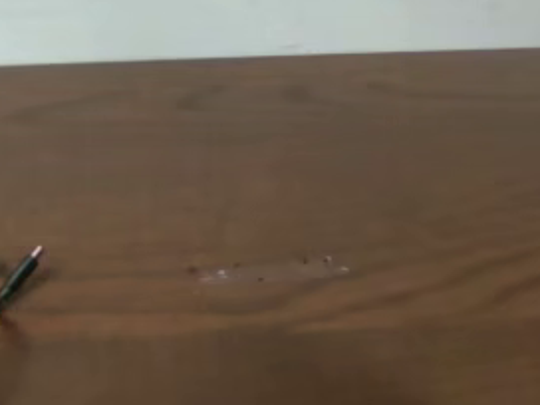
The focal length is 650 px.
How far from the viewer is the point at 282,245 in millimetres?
371

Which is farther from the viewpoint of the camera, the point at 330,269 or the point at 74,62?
the point at 74,62

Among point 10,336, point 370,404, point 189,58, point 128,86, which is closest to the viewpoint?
point 370,404

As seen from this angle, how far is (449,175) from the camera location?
427 millimetres

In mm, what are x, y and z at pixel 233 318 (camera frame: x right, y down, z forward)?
(-19, 57, 325)

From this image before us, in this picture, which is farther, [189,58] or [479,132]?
[189,58]

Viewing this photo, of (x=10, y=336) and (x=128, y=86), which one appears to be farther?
(x=128, y=86)

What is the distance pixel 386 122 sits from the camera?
485 millimetres

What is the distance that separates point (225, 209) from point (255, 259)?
49 mm

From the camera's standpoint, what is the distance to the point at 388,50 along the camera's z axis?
0.60 m

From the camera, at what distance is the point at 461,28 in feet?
1.99

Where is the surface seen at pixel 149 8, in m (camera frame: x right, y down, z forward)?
(-0.108, -0.173, 0.561)

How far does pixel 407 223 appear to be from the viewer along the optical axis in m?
0.39

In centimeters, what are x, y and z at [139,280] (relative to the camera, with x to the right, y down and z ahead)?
(-7.0, 4.2, 34.7)

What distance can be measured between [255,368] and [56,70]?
1.252 feet

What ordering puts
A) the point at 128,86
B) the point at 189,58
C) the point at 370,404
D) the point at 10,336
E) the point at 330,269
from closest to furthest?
the point at 370,404 → the point at 10,336 → the point at 330,269 → the point at 128,86 → the point at 189,58

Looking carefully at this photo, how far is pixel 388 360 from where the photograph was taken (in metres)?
0.30

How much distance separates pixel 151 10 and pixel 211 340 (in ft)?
1.16

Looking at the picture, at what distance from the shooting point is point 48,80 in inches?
21.64

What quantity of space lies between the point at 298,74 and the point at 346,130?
0.10m

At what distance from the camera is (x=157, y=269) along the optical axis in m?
0.35

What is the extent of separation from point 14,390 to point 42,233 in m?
0.11

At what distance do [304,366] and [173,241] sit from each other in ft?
0.38
